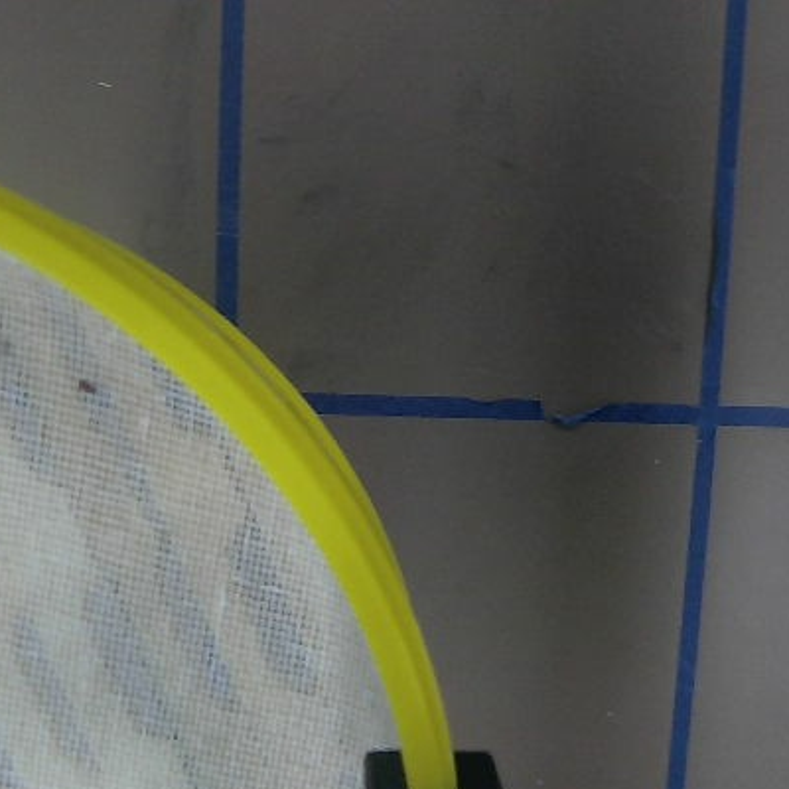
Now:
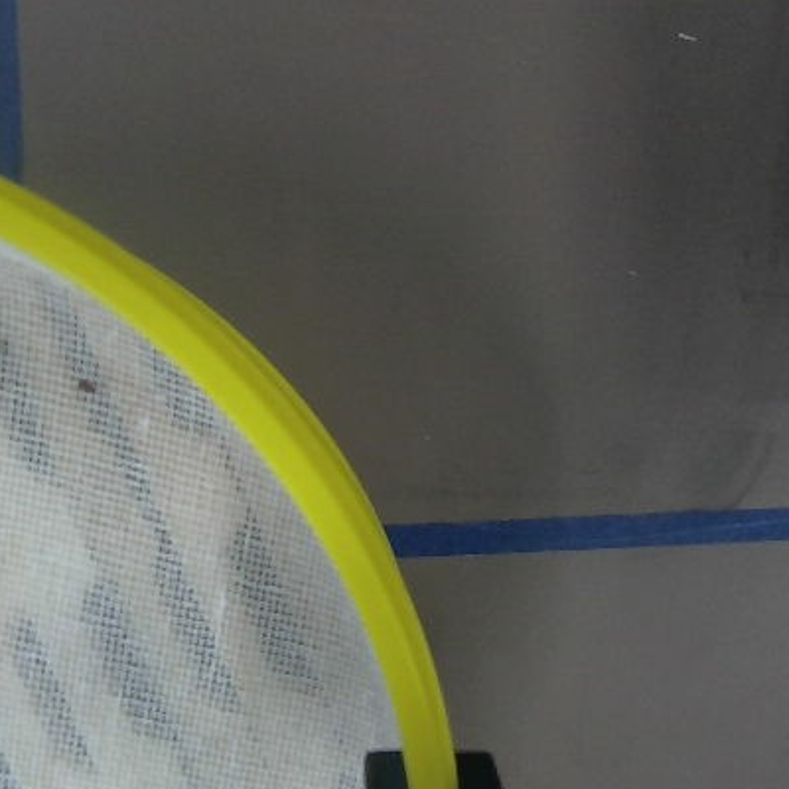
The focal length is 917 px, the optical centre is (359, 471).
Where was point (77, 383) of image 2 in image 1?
moved
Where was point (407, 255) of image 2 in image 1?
out of view
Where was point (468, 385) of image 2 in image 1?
out of view
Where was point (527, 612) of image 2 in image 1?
hidden
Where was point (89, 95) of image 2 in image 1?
out of view
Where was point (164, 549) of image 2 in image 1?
moved
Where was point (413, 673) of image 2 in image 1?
moved
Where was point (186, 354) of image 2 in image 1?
moved
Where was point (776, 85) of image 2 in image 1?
[162, 117]
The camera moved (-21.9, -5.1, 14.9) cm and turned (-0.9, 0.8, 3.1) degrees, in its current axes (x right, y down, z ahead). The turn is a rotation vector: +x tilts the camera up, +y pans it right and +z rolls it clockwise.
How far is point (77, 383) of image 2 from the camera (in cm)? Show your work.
Match in image 1: it moved, so can't triangulate
Depth by eye ≈ 16.8 cm
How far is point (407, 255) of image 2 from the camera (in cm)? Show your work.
Match in image 1: out of view, so can't triangulate
Depth by eye ≈ 25.2 cm
